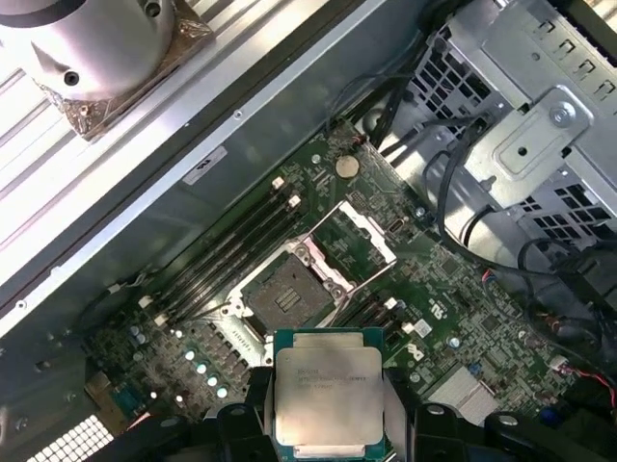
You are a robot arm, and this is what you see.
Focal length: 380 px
distance between point (599,413) and the cpu cover at pixel (352,235):
23 cm
camera depth of point (599,413):
28 cm
point (77,406) range from camera:
27 cm
est. distance point (152,44) to point (19,383):
28 cm
point (462,426)-point (152,44) closer to camera:
point (462,426)
nearer the camera, the cpu cover at pixel (352,235) or point (19,383):
point (19,383)
dist point (462,426) to point (465,383):
23 cm
